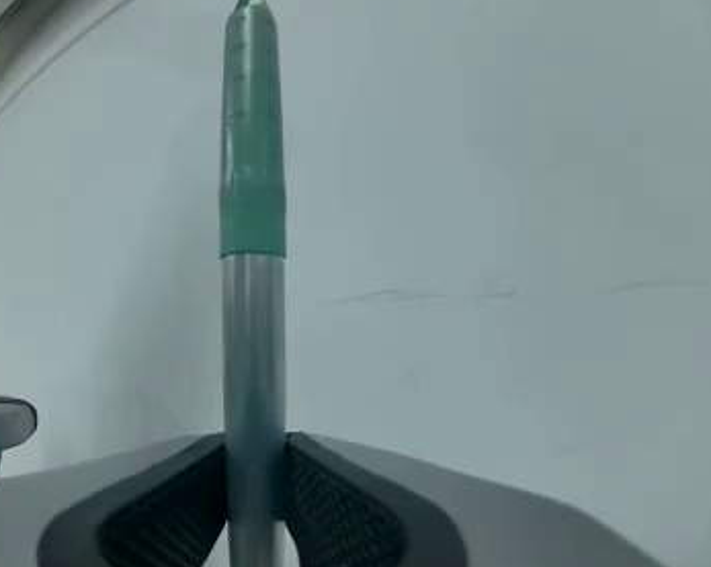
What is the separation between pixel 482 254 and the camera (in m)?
0.33

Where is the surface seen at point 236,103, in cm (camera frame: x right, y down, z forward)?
(-3.8, -6.3, 9.2)

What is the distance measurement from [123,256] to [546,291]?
1.864 ft

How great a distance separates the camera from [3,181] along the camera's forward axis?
0.53 m

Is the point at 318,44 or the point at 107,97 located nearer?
the point at 318,44

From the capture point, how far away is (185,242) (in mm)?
385

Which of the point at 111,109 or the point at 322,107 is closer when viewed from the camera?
the point at 322,107

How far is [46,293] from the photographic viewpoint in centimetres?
42.5

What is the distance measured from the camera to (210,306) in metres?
0.37

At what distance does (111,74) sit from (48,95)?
1.192 feet

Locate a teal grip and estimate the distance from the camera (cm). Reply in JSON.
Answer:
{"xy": [253, 121], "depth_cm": 9.1}

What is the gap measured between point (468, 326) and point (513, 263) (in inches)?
3.12

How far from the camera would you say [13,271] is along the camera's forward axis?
0.46 meters

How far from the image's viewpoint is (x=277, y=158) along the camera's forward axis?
0.09m

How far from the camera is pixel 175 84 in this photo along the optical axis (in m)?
0.44

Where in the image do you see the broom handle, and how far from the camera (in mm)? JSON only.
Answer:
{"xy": [257, 365], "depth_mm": 88}

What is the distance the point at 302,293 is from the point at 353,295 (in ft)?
0.19

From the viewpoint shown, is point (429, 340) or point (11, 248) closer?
point (429, 340)

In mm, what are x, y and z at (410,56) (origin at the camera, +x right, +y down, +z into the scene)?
(88, -297, 370)
